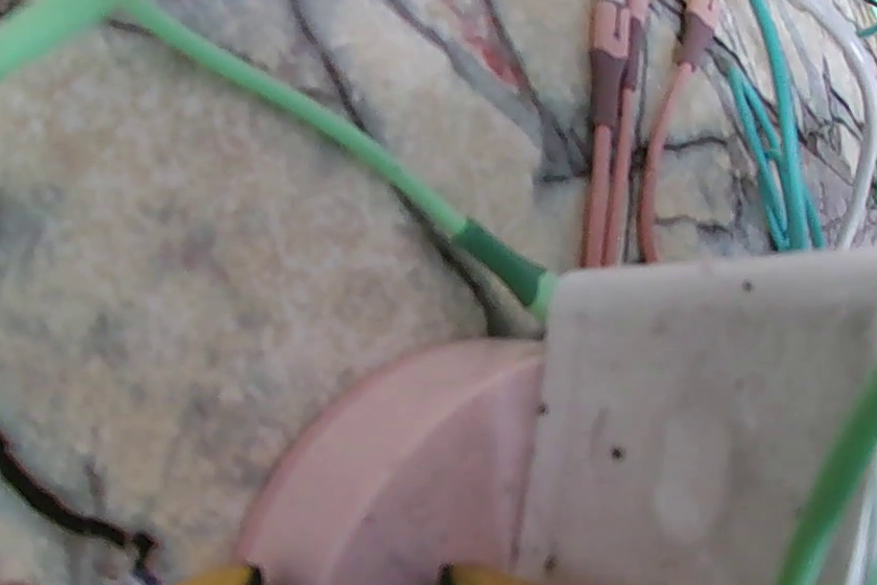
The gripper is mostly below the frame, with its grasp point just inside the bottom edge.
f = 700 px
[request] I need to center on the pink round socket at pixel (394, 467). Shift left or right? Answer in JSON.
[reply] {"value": "right"}
